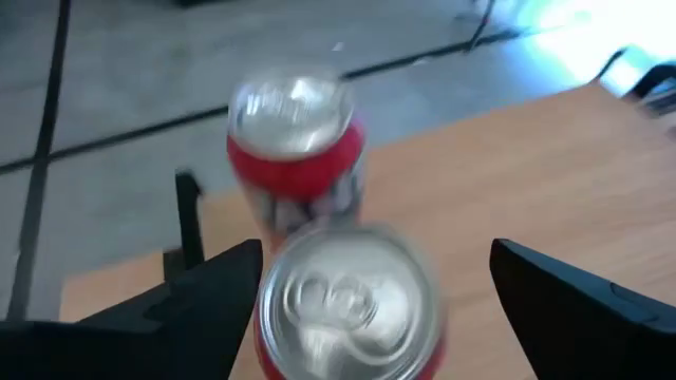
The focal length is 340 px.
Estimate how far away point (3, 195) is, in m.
1.44
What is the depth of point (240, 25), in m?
2.07
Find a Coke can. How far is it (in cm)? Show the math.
Location: (294, 131)
Opposite edges: (232, 166), (361, 130)
Size in pixels = √((361 − 232)² + (166 − 130)²) = 134 px
Actual size ≈ 6.0 cm
Depth = focal length × actual size ÷ size in pixels = 340 × 6.0 ÷ 134 = 15.2 cm
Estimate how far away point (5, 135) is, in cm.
163.1
